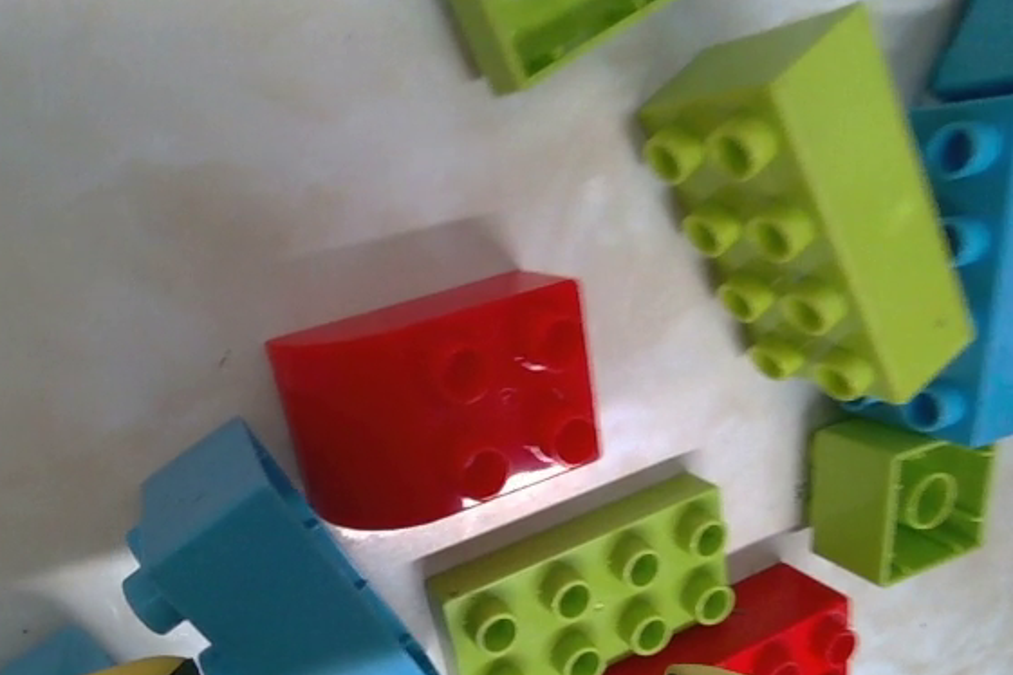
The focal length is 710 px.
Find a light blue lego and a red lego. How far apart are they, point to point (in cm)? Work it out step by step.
Light blue lego: at (241, 562), depth ≈ 9.1 cm
Red lego: at (428, 405), depth ≈ 10.8 cm
Difference across the image ≈ 3.2 cm
Depth difference = 10.8 - 9.1 = 1.7 cm
Distance = √(difference across the image² + depth difference²) = √(3.2² + 1.7²) = 3.6 cm
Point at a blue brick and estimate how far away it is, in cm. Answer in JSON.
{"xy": [963, 408], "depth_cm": 13.6}
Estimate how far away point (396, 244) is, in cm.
11.8
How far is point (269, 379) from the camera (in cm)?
11.7
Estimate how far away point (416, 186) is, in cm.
11.6
